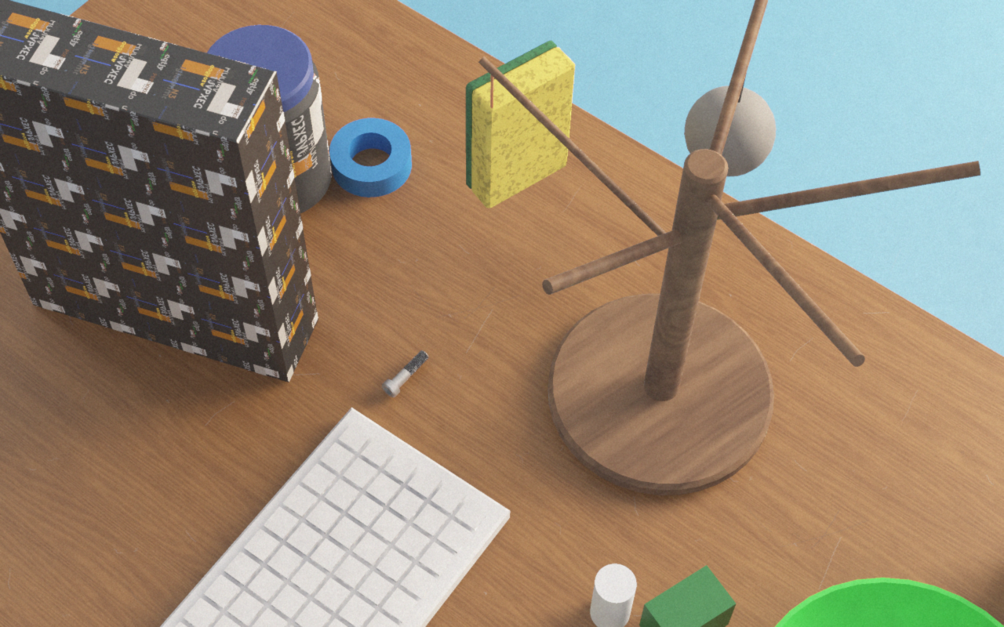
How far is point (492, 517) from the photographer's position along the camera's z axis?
0.980 m

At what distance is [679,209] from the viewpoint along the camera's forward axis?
85.5cm

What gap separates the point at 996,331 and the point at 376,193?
98.7 cm

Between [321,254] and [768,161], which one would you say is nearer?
[321,254]

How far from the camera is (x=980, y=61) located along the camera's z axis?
205.9 centimetres

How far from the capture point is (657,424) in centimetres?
101.8

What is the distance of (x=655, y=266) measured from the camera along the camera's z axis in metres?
1.103

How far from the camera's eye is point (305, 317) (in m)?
1.042

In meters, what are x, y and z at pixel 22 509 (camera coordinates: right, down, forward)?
(-0.312, 0.128, 0.994)

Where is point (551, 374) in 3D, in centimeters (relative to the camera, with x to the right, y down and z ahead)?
(3.3, 4.1, 104.0)

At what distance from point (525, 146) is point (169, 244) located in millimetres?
231

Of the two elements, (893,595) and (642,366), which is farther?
(642,366)

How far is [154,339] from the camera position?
106.0 centimetres

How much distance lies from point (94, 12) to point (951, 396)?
72.4 centimetres

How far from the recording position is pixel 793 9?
210.7 cm

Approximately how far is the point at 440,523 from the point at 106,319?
0.281 meters

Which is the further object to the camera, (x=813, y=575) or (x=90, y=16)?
(x=90, y=16)
